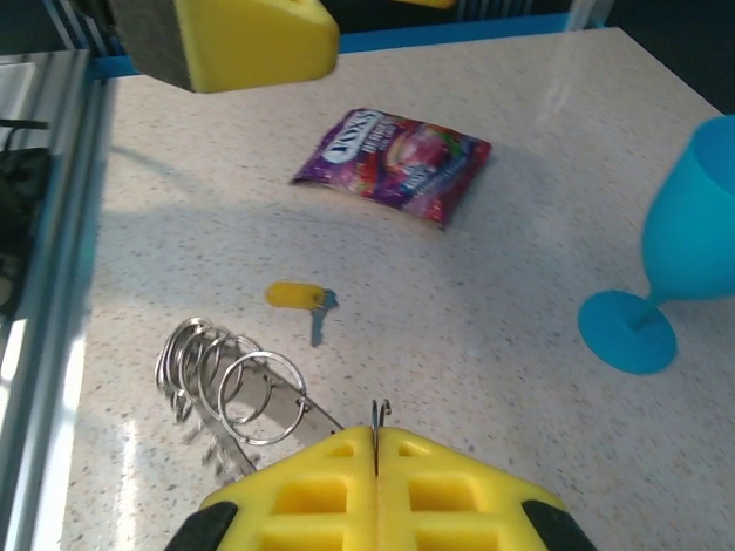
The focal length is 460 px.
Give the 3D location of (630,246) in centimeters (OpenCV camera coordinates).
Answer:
(23.9, -2.6, 41.4)

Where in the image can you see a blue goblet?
(698, 218)

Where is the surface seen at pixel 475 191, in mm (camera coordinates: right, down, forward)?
(107, -83, 453)

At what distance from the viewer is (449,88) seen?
0.566m

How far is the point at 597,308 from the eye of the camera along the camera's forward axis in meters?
0.369

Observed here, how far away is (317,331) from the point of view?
13.89 inches

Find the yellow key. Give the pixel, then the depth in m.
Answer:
(298, 297), 0.368 m

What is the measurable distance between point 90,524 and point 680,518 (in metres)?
0.358

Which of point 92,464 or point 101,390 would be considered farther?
point 101,390

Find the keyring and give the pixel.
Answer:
[233, 376]

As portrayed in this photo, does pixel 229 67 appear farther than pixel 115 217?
No

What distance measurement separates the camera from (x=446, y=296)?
1.234 ft

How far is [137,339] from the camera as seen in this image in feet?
1.130

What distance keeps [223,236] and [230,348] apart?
12.0 cm

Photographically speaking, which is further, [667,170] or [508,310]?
[667,170]

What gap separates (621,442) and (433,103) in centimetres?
40.9

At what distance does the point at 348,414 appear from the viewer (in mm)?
314

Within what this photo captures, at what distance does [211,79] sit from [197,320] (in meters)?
0.259

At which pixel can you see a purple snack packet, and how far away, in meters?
(393, 160), 0.431 meters

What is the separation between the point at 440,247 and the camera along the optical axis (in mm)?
407

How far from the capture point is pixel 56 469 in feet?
0.942
